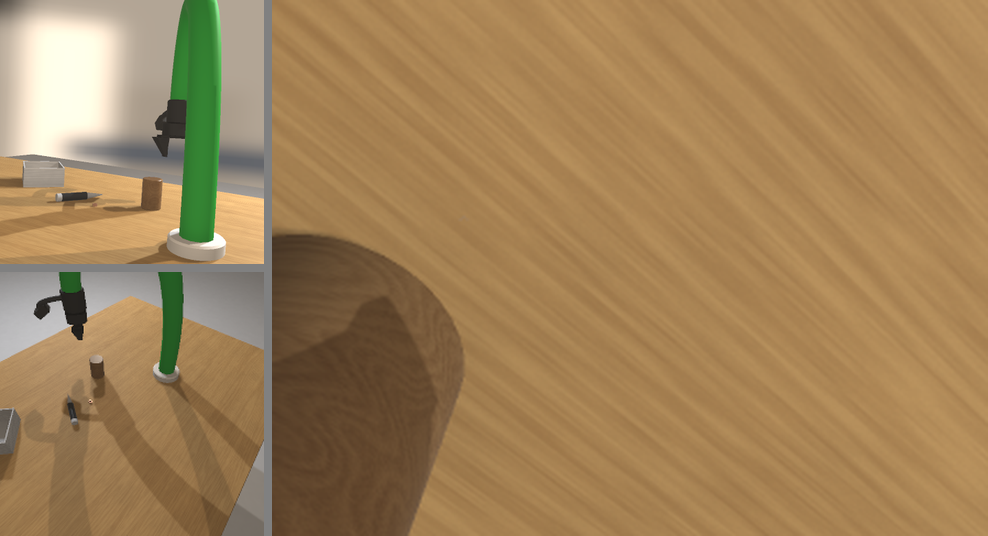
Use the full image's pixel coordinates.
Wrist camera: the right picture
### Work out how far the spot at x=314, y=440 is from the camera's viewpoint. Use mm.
179 millimetres.

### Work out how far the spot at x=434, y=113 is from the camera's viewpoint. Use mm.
200 millimetres.

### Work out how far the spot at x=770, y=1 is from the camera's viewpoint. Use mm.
183 millimetres.

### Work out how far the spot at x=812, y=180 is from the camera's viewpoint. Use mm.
198 millimetres.

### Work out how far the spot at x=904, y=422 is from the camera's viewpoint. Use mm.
221 millimetres.

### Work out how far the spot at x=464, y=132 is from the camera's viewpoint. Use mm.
201 millimetres.

